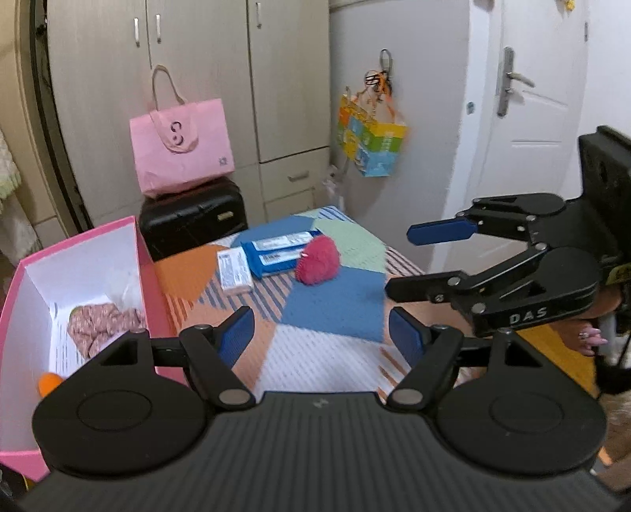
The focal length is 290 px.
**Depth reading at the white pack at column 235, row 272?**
approximately 38.1 centimetres

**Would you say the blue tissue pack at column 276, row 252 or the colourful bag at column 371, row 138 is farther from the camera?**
the colourful bag

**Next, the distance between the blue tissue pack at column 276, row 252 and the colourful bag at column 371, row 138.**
approximately 59.9 centimetres

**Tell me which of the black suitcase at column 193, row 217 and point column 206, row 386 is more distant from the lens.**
the black suitcase at column 193, row 217

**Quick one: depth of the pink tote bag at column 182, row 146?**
approximately 81.7 centimetres

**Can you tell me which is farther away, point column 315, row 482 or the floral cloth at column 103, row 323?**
the floral cloth at column 103, row 323

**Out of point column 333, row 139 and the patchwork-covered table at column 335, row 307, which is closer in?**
the patchwork-covered table at column 335, row 307

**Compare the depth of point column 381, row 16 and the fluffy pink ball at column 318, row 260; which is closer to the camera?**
the fluffy pink ball at column 318, row 260

